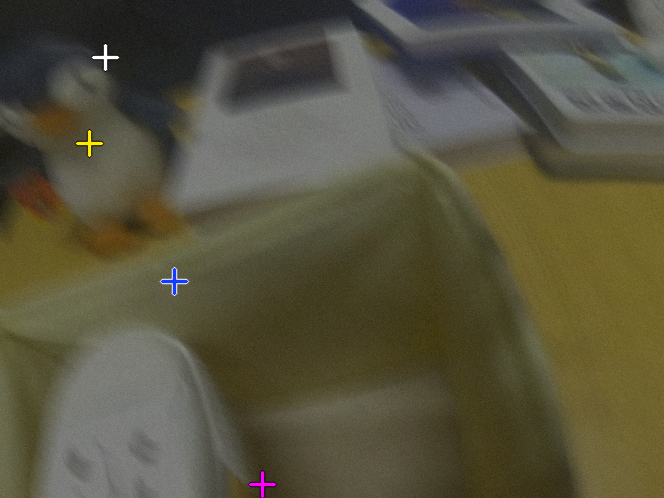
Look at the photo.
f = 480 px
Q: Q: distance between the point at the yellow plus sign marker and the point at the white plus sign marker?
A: 373 millimeters
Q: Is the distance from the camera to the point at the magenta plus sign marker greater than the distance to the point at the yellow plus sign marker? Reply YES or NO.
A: NO
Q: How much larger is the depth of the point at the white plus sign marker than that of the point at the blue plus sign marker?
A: 445 millimeters
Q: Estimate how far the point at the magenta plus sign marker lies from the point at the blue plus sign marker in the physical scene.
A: 180 millimeters
